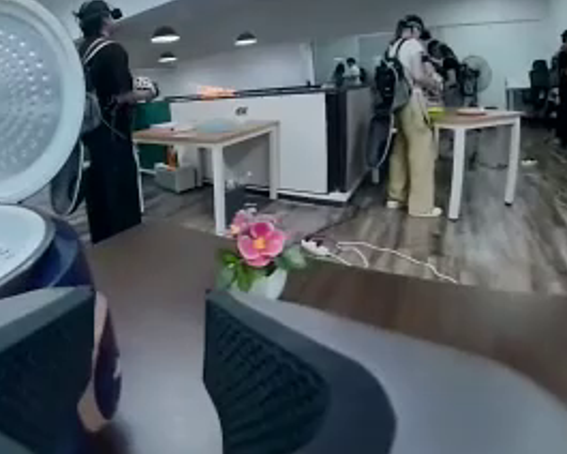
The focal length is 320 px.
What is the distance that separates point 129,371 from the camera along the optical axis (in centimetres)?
37.5

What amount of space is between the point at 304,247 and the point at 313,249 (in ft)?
0.20

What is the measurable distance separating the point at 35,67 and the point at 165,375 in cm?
40.0

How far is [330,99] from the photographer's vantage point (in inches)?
104.41

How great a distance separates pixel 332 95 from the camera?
2643mm

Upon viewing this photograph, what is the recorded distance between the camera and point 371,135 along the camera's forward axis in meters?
2.58

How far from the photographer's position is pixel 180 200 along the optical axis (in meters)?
2.96

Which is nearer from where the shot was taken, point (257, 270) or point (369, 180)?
point (257, 270)

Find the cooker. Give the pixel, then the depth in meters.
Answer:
[78, 277], 0.209 meters

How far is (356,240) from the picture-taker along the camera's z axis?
2354 mm

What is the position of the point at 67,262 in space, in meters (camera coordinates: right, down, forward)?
(-0.149, 0.034, 0.202)

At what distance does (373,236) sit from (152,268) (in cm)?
199.8

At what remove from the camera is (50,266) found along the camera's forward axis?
19.5 centimetres

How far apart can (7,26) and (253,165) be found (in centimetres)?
287.4

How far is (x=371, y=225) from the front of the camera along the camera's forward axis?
2.55 meters

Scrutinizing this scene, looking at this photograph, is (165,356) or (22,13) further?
(165,356)

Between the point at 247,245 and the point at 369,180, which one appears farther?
the point at 369,180

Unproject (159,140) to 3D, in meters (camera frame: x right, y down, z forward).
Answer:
(-0.907, -0.634, 2.254)
